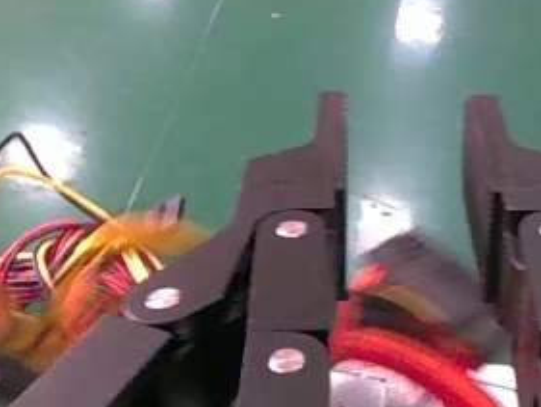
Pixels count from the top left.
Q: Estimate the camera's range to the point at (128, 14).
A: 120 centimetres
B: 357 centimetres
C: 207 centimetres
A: C: 207 centimetres
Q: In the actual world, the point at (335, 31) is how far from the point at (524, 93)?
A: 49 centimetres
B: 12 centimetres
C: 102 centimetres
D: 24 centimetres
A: A: 49 centimetres
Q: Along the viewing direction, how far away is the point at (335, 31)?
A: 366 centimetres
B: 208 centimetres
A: B: 208 centimetres
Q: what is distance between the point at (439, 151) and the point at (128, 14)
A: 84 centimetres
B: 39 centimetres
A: A: 84 centimetres
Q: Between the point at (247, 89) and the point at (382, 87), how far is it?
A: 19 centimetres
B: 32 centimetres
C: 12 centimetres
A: B: 32 centimetres
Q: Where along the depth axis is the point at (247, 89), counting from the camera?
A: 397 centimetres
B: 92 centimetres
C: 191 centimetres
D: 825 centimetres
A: C: 191 centimetres
